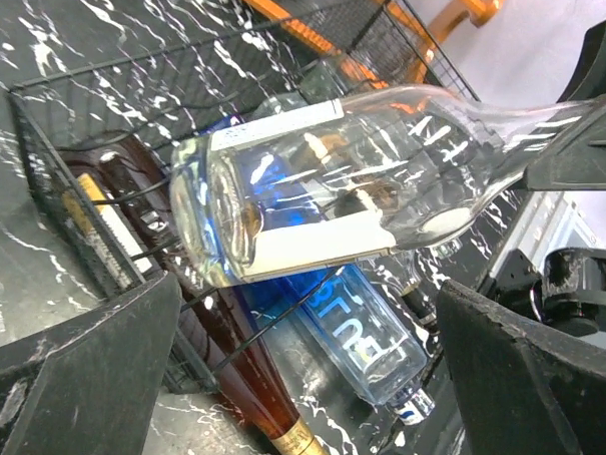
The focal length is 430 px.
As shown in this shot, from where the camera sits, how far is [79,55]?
0.417 metres

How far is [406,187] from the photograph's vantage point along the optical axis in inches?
8.12

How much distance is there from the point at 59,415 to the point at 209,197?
0.136 meters

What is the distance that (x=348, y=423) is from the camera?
0.407 m

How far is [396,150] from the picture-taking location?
8.15 inches

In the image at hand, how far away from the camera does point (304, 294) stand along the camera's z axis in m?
0.367

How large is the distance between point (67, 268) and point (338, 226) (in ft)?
0.828

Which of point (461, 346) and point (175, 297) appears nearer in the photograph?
point (461, 346)

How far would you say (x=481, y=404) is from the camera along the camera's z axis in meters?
0.107

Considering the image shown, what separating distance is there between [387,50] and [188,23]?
11.07 inches

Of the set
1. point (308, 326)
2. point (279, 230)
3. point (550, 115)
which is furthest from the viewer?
point (308, 326)

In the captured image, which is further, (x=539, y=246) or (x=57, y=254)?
(x=539, y=246)

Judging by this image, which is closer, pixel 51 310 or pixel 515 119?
pixel 515 119

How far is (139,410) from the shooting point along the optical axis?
115mm

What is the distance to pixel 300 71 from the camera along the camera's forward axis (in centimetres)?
54.0

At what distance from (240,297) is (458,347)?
0.790ft

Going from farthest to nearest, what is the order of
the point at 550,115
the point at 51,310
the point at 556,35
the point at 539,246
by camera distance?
the point at 539,246
the point at 556,35
the point at 51,310
the point at 550,115

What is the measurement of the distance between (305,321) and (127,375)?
0.296 meters

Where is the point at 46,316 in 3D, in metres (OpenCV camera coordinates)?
(-0.195, 0.067, 0.330)

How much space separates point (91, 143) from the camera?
12.34 inches

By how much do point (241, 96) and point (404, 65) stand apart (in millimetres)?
265

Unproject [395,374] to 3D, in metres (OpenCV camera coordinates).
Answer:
(0.077, 0.121, 0.356)

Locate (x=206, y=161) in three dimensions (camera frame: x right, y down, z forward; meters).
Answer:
(-0.046, -0.032, 0.210)
